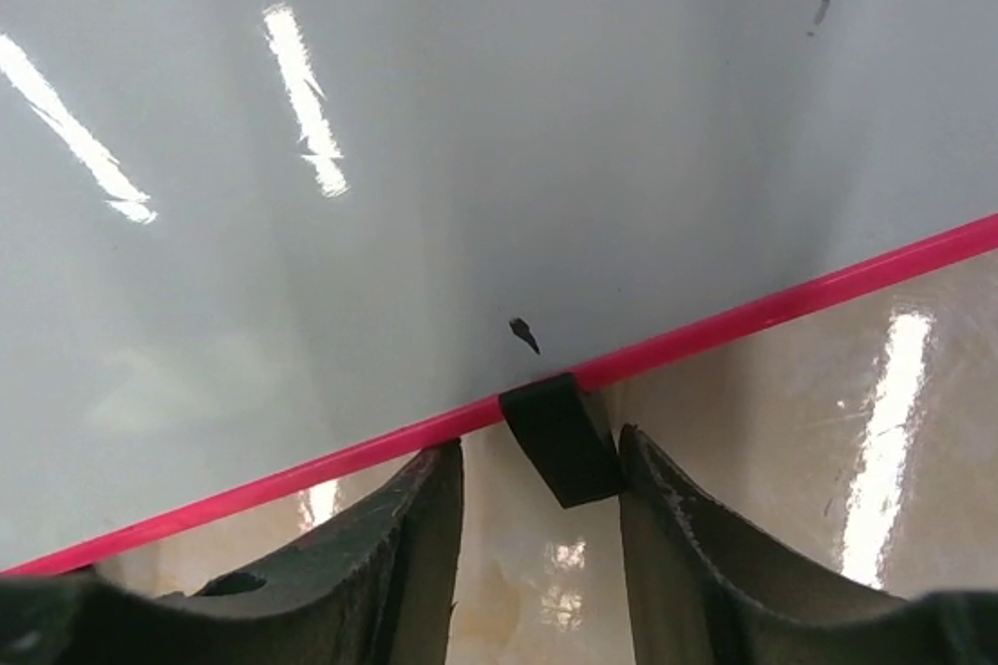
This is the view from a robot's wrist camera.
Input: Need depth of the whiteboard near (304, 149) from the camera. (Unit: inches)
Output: 6.1 inches
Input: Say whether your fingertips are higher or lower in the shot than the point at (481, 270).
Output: lower
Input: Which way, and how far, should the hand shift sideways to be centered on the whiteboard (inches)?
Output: 2.1 inches left
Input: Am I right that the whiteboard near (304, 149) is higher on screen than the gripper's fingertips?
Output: yes
